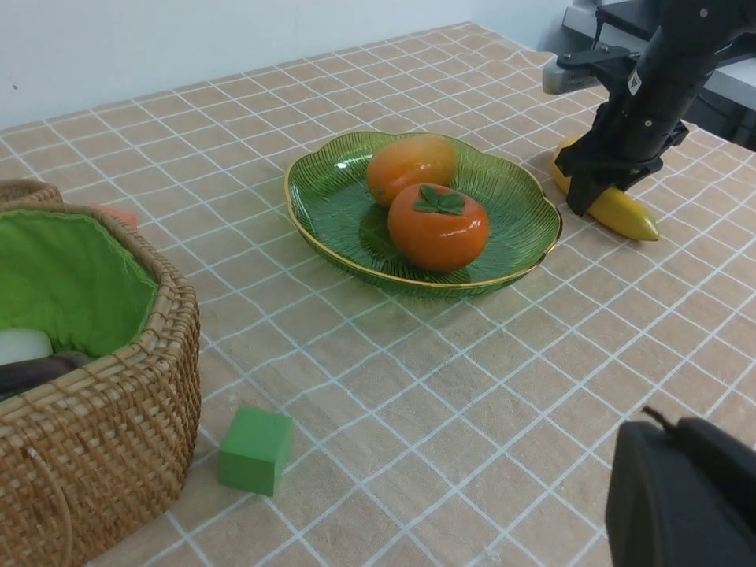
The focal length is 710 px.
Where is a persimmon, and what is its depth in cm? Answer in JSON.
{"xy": [439, 223], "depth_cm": 59.2}
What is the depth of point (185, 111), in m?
0.85
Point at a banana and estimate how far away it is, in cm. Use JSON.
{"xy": [617, 211], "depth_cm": 72.8}
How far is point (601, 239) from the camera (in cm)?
75.7
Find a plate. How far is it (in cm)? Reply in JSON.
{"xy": [338, 217], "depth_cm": 70.2}
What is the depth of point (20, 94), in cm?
73.4
